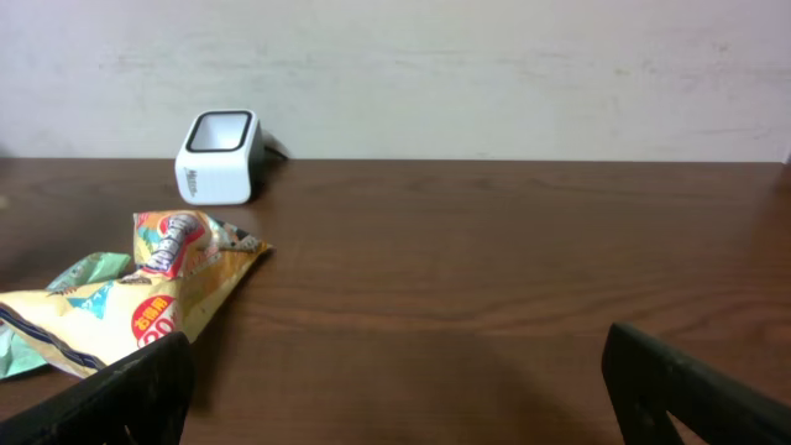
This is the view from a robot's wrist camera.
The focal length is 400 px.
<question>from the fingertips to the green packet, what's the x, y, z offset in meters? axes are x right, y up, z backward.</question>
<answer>[-0.259, -0.007, -0.259]</answer>
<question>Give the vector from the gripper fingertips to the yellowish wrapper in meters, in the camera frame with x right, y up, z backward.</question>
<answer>[-0.172, -0.024, -0.132]</answer>
